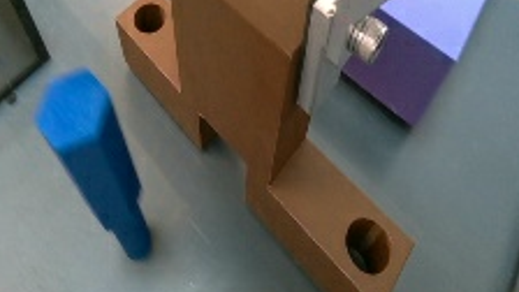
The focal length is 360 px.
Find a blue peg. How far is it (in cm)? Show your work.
Location: (77, 117)
Edge pixels: (77, 183), (127, 150)
Size in pixels = sqrt((127 - 77)^2 + (183 - 150)^2) = 60 px
Actual size: about 1.9 cm
Depth = focal length * actual size / size in pixels = 360 * 1.9 / 60 = 11.4 cm
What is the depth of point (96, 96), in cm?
11.1
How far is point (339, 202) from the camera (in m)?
0.171
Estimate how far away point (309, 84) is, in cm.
12.6
